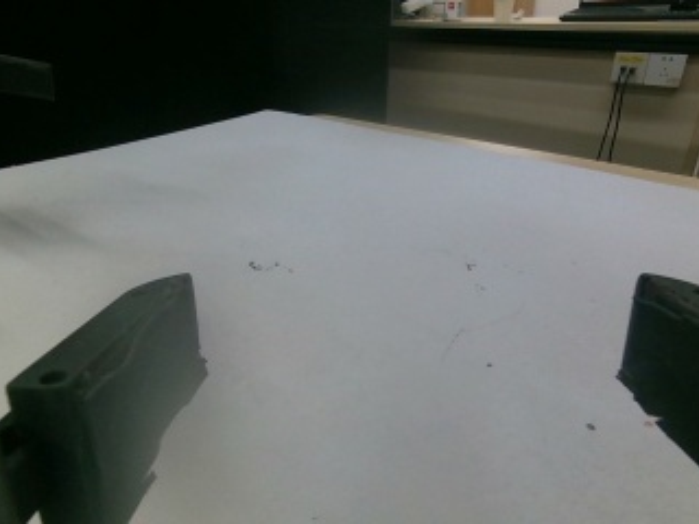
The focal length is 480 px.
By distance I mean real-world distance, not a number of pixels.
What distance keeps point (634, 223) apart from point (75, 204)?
430mm

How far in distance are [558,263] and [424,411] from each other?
0.148 metres

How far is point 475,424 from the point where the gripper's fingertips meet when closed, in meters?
0.090

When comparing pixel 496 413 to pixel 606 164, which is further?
pixel 606 164

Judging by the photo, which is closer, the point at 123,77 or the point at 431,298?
the point at 431,298

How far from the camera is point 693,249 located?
0.940 ft

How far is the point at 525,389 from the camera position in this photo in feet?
0.625

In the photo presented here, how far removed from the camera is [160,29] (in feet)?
2.385

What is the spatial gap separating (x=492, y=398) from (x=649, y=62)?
1427 mm

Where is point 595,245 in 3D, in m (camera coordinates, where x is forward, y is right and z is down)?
(0.296, 0.157, -0.010)

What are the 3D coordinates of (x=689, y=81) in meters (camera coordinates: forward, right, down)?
(1.220, 0.905, -0.480)

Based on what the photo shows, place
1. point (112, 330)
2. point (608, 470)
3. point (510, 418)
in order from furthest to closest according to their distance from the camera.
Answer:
point (510, 418), point (608, 470), point (112, 330)

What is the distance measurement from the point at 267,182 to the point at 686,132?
4.394 ft

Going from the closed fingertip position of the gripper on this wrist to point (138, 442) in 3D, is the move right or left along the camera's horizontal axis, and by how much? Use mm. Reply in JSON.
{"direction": "left", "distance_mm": 42}

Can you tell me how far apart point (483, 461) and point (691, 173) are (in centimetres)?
148.4

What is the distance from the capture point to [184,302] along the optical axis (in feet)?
0.264

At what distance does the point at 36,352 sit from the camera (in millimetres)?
227

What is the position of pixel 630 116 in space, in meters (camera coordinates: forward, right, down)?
(1.342, 0.818, -0.423)

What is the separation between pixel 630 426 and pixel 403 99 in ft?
5.885

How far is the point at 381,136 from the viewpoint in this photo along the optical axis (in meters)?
0.552

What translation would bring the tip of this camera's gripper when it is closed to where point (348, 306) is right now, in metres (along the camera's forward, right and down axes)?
(0.137, -0.014, 0.015)

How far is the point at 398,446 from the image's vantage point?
0.170 m

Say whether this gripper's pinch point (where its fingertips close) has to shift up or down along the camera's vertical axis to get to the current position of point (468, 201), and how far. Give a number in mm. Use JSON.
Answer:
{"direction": "up", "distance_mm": 55}

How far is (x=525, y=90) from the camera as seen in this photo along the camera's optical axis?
1501 millimetres

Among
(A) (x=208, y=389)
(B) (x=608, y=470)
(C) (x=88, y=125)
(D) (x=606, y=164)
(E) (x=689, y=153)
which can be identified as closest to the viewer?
(B) (x=608, y=470)

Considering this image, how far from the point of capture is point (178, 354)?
7.7cm

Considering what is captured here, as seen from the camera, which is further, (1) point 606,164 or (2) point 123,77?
(2) point 123,77
